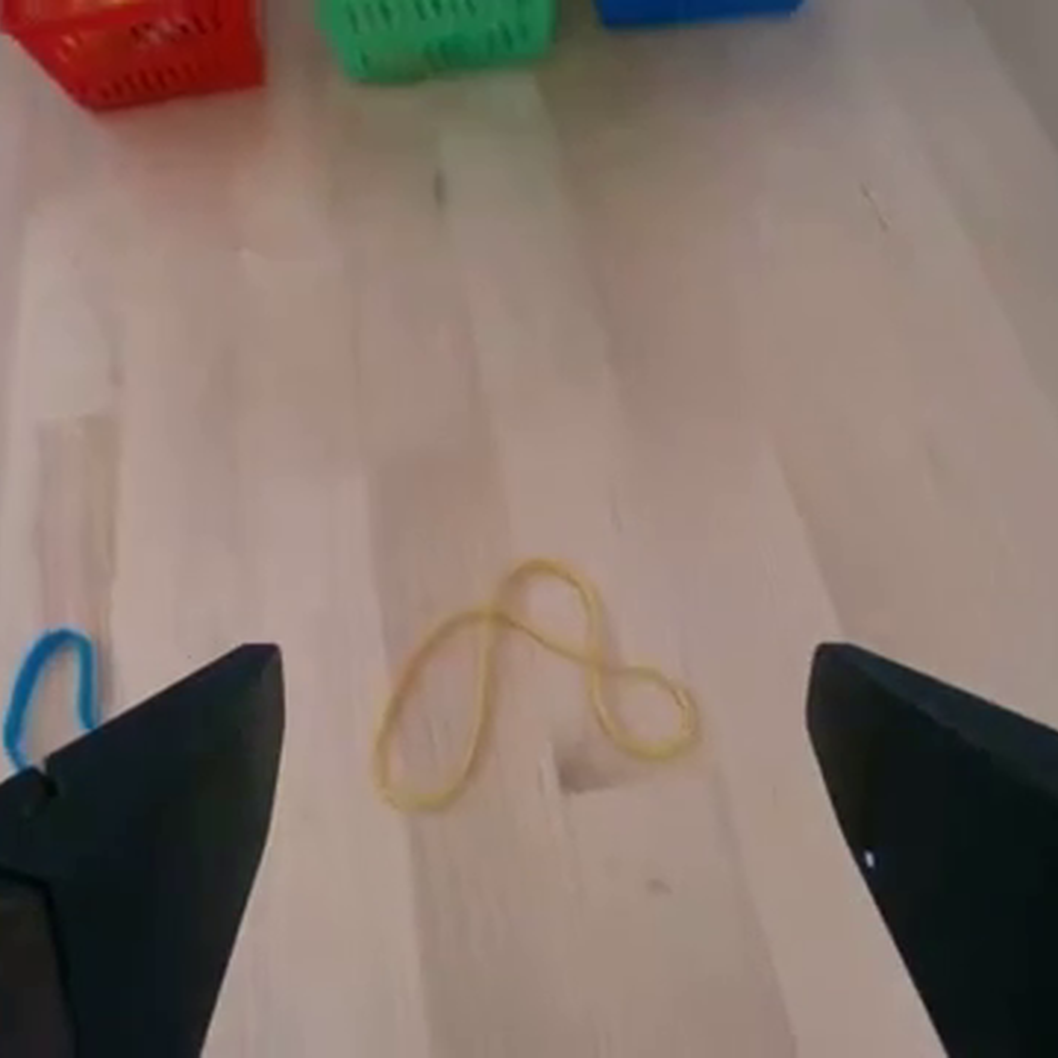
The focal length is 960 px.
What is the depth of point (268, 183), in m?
0.415
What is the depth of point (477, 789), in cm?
28.8
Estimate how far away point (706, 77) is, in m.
0.411
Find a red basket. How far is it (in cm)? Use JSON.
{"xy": [130, 54], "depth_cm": 42.3}
